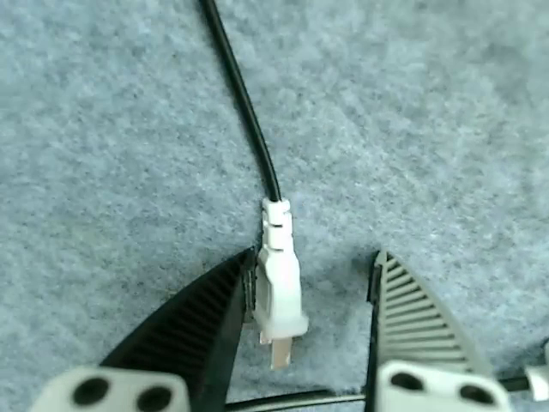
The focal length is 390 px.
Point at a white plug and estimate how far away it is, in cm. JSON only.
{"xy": [279, 315], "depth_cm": 12.0}
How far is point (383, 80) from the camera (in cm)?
10.2
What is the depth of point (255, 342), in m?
0.14
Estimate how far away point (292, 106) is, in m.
0.11
